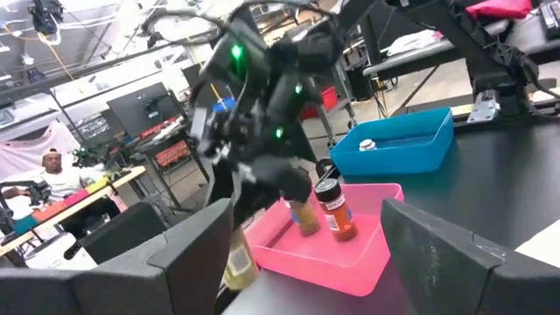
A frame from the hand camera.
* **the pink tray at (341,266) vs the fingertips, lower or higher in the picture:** lower
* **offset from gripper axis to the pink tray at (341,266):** 6.5 centimetres to the right and 19.6 centimetres down
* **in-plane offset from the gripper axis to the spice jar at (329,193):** 6.6 centimetres to the right and 15.7 centimetres down
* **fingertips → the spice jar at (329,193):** 36.7 centimetres
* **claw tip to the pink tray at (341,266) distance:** 28.7 centimetres
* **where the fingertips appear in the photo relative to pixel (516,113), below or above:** below
